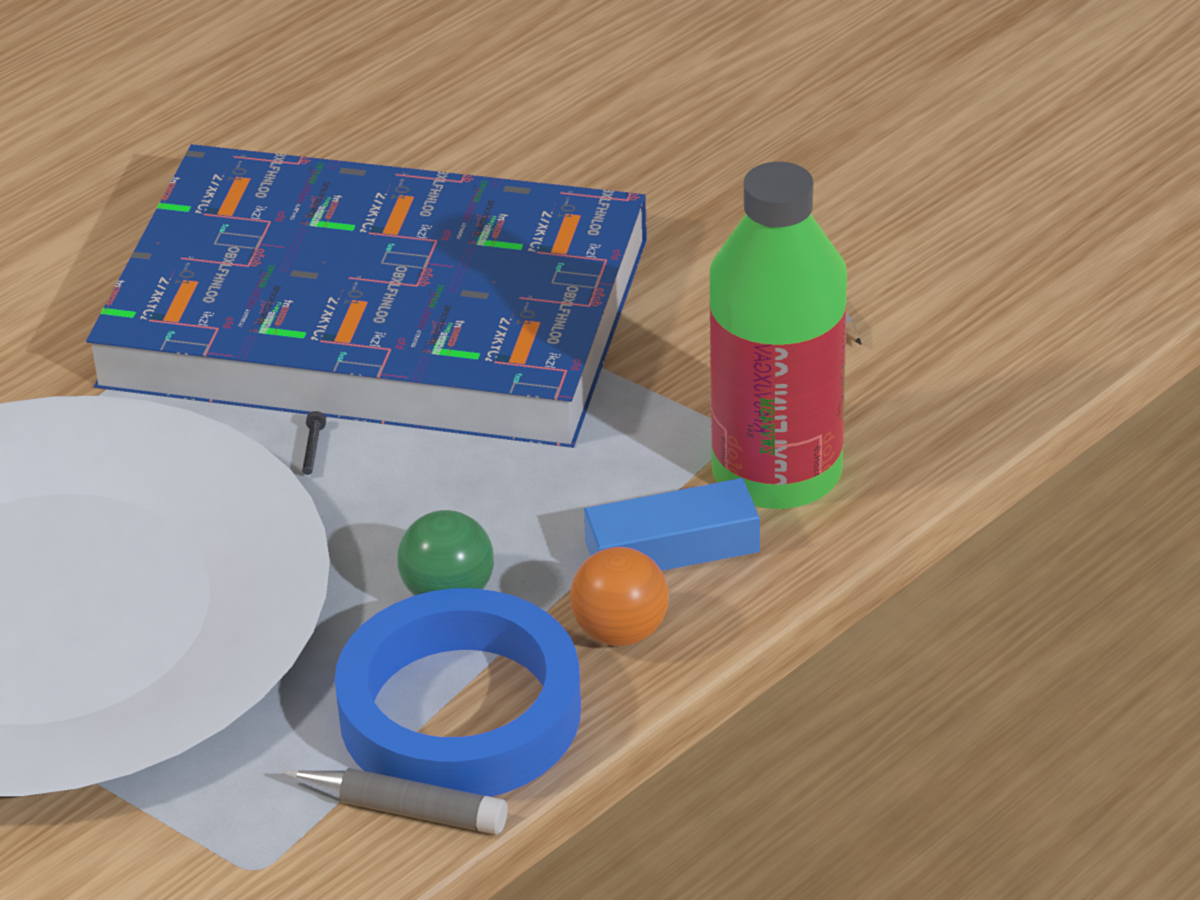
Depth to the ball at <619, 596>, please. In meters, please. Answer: 1.43
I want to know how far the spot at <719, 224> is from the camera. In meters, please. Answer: 1.69
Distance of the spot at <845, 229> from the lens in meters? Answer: 1.68
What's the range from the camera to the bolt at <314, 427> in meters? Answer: 1.57
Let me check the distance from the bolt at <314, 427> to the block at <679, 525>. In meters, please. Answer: 0.19
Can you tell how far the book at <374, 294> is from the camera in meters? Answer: 1.61
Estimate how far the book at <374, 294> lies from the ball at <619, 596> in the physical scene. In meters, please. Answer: 0.25
